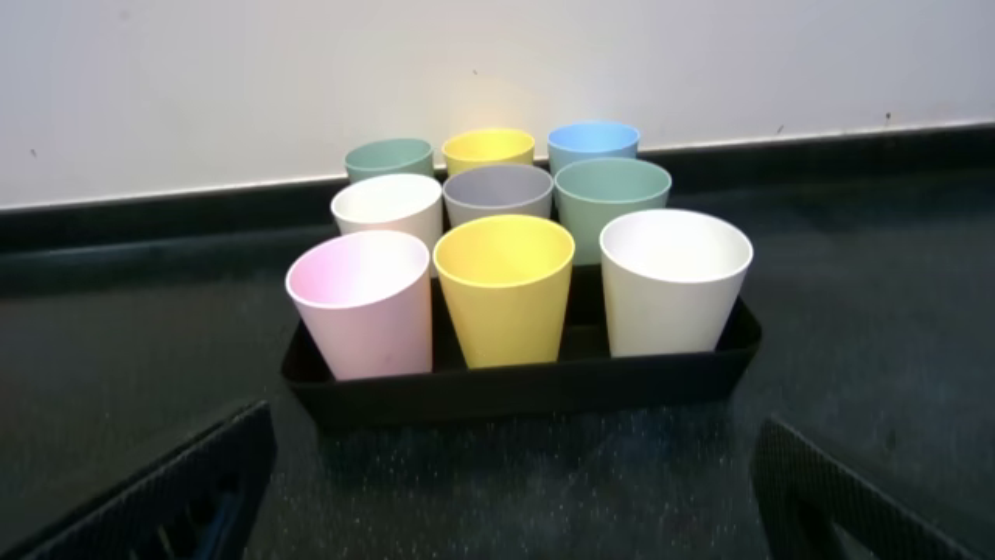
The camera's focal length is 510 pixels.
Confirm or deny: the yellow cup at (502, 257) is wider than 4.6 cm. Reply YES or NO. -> YES
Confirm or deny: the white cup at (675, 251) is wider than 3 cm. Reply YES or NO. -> YES
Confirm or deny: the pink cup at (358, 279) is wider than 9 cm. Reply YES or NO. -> NO
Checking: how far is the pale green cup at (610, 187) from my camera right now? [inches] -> 14 in
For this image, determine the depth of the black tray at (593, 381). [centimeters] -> 26 cm
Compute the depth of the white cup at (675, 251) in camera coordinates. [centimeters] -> 28 cm
